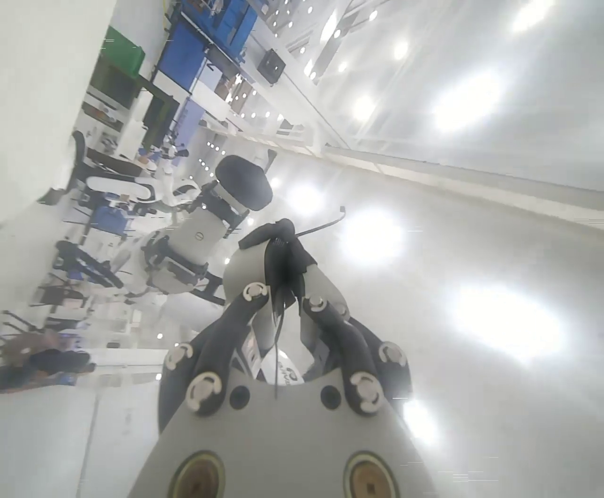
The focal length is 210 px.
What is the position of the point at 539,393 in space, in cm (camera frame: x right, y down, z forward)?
(242.6, 142.9, 205.5)

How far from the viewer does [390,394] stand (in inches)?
2.56

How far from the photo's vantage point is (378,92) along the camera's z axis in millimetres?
4304

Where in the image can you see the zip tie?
(320, 227)

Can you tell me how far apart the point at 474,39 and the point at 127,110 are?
4.595 m

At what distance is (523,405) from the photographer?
209.6 centimetres

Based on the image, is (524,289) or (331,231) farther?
(331,231)

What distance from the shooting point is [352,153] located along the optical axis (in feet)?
14.719

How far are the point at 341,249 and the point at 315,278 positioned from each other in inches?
173.83

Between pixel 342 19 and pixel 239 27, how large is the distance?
2472 millimetres

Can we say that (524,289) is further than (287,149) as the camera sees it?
No

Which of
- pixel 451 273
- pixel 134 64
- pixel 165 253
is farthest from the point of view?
pixel 451 273

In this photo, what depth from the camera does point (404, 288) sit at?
3.355 m

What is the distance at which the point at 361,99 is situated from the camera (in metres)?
4.640

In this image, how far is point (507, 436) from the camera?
6.956 ft

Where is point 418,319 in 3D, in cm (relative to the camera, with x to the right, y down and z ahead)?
(186.8, 106.5, 308.0)

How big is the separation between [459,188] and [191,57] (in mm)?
5685

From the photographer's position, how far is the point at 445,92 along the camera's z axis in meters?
3.259
